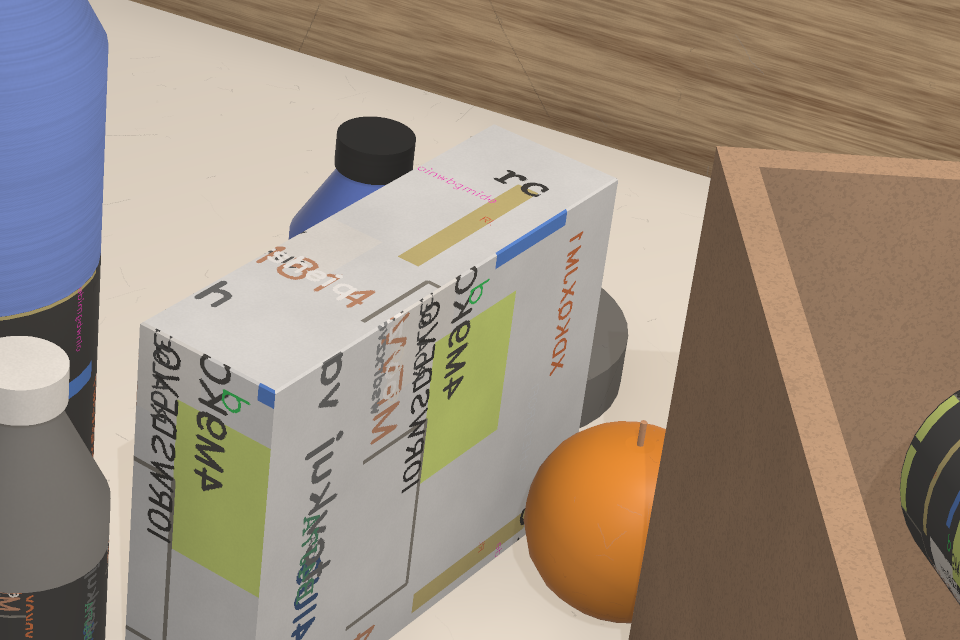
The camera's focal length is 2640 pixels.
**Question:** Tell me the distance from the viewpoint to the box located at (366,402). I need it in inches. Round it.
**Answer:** 35 inches

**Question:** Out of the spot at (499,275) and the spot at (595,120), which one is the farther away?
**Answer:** The spot at (595,120)

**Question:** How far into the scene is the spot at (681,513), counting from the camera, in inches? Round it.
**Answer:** 35 inches

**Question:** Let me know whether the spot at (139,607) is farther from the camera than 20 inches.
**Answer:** Yes

